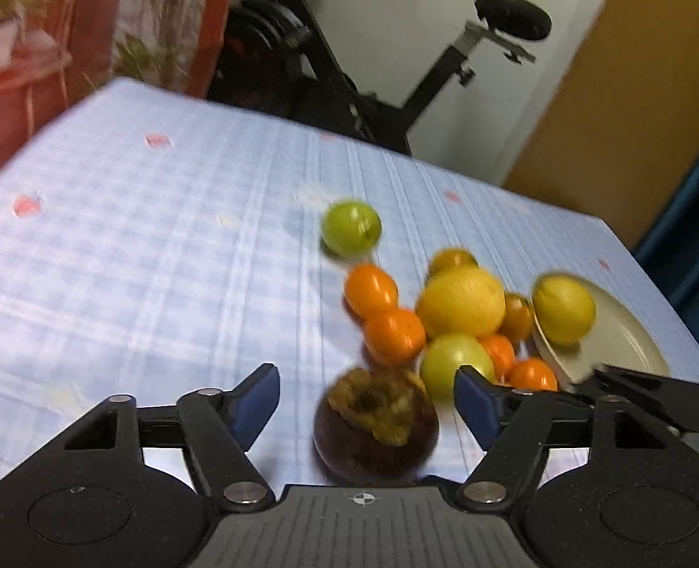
Q: Which of the large yellow fruit at pixel column 461, row 301 and the exercise bike at pixel column 350, row 88 is at the front, depth-wise? Tell me briefly.
A: The large yellow fruit is closest.
Q: Depth estimate for the grey plate at pixel column 623, row 344, please. Round it. Tell me briefly.
A: The grey plate at pixel column 623, row 344 sits about 37 centimeters away.
Q: what's the real distance the exercise bike at pixel column 350, row 88 to the surface at column 194, row 41
Round it. Tell me briefly.
A: Around 47 centimeters, point to point.
Q: Of the lemon at pixel column 563, row 308 and the surface at column 194, row 41, is the latter farther from the camera? Reply YES or NO.
A: YES
Q: Roughly how much farther back than the surface at column 60, row 171 is the surface at column 231, row 50? Round it. Tell me briefly.
A: The surface at column 231, row 50 is 81 centimeters farther back.
